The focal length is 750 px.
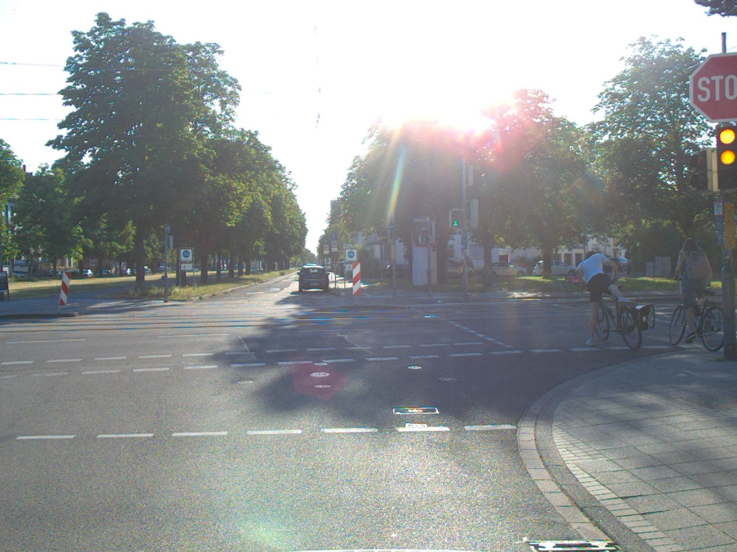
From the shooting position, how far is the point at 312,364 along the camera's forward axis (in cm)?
1138

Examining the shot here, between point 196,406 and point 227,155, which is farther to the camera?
point 227,155

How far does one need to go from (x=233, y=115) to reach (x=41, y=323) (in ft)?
101

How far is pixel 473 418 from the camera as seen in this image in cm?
769

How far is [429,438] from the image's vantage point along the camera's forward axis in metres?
6.81

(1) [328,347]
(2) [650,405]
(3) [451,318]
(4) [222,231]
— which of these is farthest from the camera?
(4) [222,231]

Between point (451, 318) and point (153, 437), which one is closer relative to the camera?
point (153, 437)

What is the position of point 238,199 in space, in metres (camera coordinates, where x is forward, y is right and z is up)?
(53.13, -9.24, 5.21)

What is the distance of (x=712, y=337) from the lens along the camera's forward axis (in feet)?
40.7

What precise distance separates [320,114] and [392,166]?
22008 mm

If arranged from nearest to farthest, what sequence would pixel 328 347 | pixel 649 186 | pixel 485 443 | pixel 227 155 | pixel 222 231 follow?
pixel 485 443 < pixel 328 347 < pixel 649 186 < pixel 227 155 < pixel 222 231

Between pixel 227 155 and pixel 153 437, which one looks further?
pixel 227 155

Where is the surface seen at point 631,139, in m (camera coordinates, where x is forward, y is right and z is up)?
(34.91, 12.13, 6.00)

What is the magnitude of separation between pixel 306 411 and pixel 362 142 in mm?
39767

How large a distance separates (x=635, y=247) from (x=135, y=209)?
42.8 m

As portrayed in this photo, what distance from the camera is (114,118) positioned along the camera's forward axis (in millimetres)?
35666

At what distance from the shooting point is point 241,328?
55.0 ft

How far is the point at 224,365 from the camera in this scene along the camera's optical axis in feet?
37.0

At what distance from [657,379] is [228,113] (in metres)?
43.1

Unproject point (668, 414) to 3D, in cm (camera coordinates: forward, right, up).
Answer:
(724, 286, -126)

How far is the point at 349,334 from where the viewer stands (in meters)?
15.5

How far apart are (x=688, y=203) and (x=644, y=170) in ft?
7.69

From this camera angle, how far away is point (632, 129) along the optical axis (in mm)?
36632
